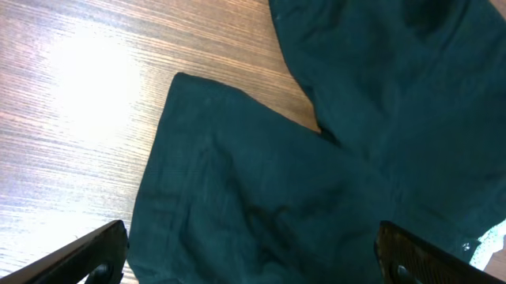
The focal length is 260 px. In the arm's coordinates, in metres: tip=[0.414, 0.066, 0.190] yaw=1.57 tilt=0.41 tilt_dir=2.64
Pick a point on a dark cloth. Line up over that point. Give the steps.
Dark cloth: pixel (267, 196)
Spot straight below the gripper: (215, 155)
Offset right in the image ≈ 0.062 m
Offset up in the image ≈ -0.052 m
Image right, in the arm's axes = (cos(yaw), sin(yaw)) = (cos(1.57), sin(1.57)) = (0.001, 1.000)
Image up, in the arm's axes = (-sin(yaw), cos(yaw)) = (-1.000, 0.001)
Move = offset right * image right + offset up * image up = 0.062 * (0.001, 1.000) + (-0.052) * (-1.000, 0.001) = (0.052, 0.062) m
New position = tip + move = (0.414, 0.066) + (0.052, 0.062) = (0.466, 0.128) m
Distance to move = sqrt(0.052^2 + 0.062^2) = 0.081 m
Lined up already (within 0.02 m)? 0.081 >= 0.02, so no
